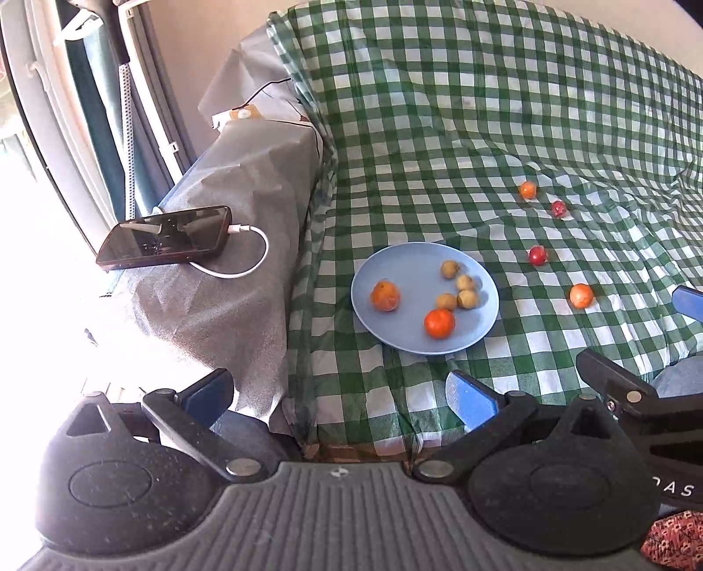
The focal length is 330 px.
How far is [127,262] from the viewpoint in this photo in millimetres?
291

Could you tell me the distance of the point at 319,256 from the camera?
1.688ft

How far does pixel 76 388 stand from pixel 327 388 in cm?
92.3

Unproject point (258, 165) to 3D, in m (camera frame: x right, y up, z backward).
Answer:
(-0.121, 0.181, -0.434)

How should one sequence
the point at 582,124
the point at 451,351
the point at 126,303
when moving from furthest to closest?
the point at 582,124
the point at 451,351
the point at 126,303

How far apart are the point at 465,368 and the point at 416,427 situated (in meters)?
0.095

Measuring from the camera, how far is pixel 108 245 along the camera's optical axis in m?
0.308

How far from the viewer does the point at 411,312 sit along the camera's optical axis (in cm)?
42.4

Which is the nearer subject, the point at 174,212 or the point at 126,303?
the point at 126,303

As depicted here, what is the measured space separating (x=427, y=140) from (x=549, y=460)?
741 mm

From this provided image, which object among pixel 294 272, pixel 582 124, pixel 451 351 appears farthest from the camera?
pixel 582 124

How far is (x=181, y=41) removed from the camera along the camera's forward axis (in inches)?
27.35

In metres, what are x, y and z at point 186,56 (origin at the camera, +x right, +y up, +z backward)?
(-0.489, 0.738, -0.739)

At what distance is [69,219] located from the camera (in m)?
0.747

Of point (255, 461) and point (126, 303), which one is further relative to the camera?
point (126, 303)

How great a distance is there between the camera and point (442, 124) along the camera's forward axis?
2.116ft

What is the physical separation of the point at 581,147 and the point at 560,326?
58.6cm

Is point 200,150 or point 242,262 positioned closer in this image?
point 242,262

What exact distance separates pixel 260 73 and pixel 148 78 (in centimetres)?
30.1

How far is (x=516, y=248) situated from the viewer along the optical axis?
498 mm

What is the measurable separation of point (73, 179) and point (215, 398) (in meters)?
1.076

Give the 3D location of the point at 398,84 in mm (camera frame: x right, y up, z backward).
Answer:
(125, 463, -618)

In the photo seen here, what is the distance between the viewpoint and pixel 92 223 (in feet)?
2.752
